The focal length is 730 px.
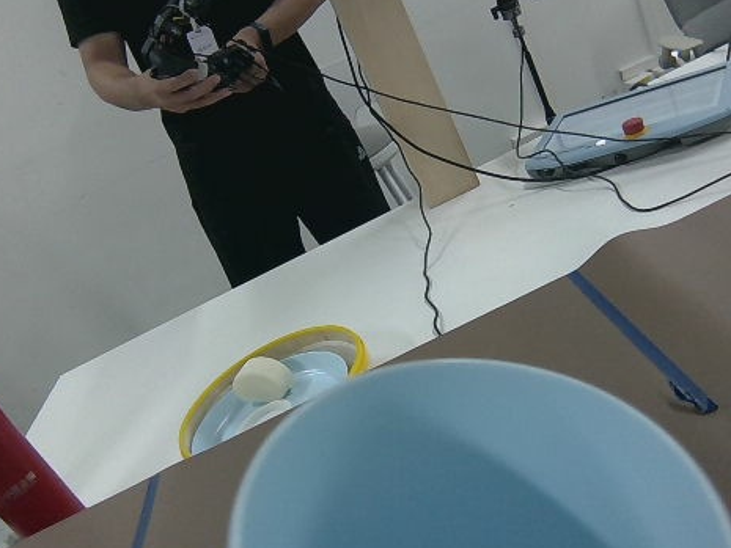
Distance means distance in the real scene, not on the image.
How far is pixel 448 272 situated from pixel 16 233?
1.921 m

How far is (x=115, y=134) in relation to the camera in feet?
7.804

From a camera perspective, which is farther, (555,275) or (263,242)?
(263,242)

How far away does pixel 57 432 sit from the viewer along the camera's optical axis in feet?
3.678

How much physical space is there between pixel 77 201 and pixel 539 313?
2.161 meters

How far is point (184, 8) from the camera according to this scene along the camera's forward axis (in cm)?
116.2

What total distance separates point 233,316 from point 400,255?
0.994 ft

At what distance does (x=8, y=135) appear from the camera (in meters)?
2.336

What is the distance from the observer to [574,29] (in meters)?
2.470

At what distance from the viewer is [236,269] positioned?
1.754 m

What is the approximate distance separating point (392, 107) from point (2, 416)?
2.302 feet

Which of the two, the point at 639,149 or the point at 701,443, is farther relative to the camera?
the point at 639,149

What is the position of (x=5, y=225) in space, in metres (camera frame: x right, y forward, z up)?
(-1.160, 2.427, 0.156)

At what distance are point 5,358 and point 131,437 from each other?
1843 millimetres

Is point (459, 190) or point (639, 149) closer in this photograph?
point (639, 149)

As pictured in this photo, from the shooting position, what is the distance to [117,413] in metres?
1.079

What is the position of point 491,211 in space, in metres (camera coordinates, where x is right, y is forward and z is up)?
(0.189, 1.093, 0.095)

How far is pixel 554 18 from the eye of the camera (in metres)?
2.446

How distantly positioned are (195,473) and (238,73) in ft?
2.859

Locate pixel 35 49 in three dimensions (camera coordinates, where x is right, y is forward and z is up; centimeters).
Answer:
(-98.7, 226.3, 67.3)

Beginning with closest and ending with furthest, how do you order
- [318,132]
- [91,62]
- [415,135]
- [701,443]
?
[701,443], [415,135], [91,62], [318,132]

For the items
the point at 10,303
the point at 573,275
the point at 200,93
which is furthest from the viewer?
the point at 10,303

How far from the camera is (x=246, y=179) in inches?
63.91
